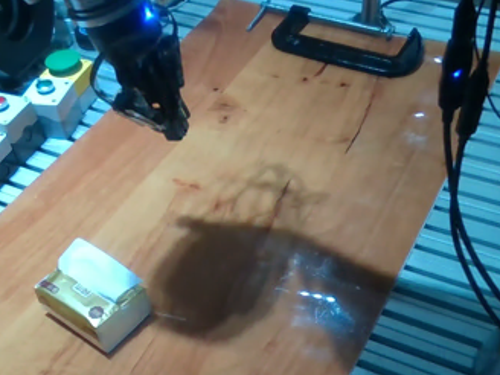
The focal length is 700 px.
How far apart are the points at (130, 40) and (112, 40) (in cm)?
1.9
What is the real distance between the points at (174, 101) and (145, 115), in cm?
6.2
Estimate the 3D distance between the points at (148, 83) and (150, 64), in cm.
2.1
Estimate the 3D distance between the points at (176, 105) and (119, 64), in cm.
10.1
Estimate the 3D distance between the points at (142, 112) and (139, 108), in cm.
0.6
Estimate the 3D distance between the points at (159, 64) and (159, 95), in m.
0.034
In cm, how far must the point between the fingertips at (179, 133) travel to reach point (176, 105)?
3.8
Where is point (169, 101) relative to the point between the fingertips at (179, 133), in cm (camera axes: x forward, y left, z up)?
-2.7, 0.8, 3.2
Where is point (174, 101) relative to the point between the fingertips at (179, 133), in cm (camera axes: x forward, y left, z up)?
-3.0, 0.2, 3.2
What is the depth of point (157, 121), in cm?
79.6
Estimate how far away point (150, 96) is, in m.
0.796
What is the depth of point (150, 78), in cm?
76.9
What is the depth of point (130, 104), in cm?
75.1
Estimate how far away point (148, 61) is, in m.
0.775
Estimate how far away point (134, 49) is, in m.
0.731
